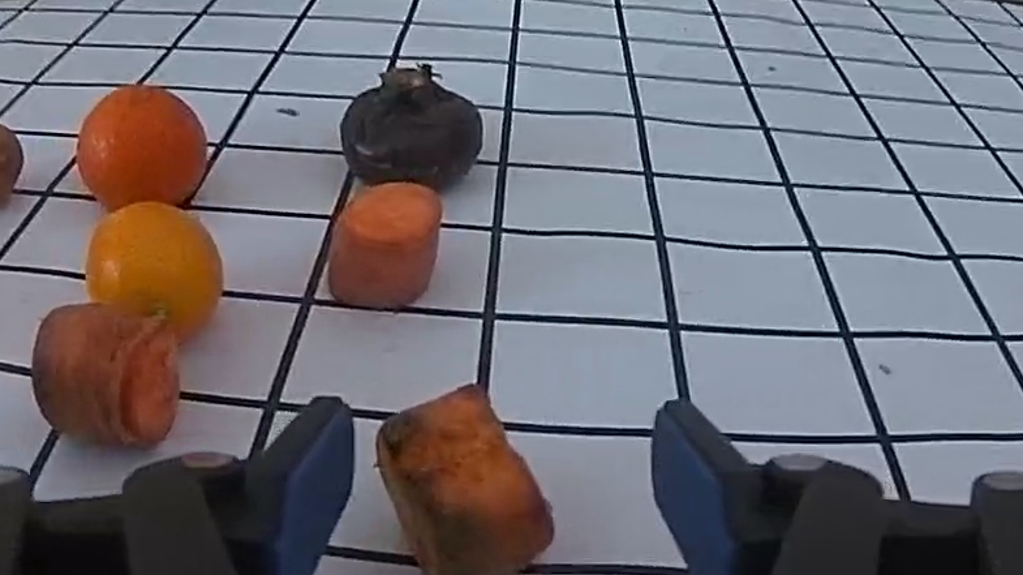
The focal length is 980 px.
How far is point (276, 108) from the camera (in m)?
0.349
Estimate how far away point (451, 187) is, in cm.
30.8
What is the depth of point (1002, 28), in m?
0.493
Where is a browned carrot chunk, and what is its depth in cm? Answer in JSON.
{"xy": [467, 506], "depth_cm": 16.2}
